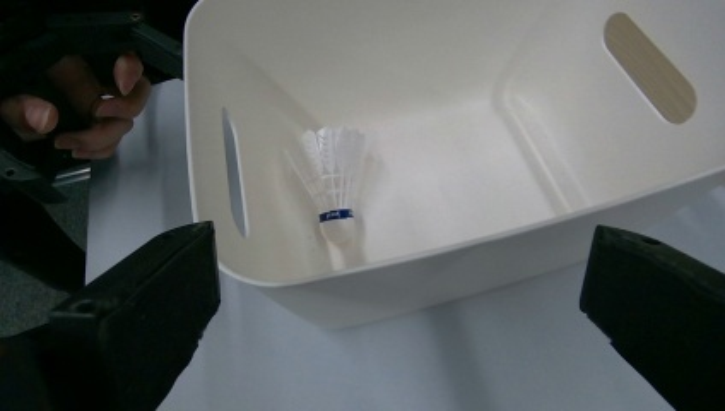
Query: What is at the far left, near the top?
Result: It is a person's hand, partly hidden by black equipment.
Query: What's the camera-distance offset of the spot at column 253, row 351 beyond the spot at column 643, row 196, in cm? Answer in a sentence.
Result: From the camera, the spot at column 253, row 351 is more distant than the spot at column 643, row 196 by 12.7 cm.
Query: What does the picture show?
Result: A white shuttlecock with a blue band lies in a white bin on a pale table, with black gripper jaws in front and a person's hand at the left.
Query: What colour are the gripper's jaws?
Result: Black.
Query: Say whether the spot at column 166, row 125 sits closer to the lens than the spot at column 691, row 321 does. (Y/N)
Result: N
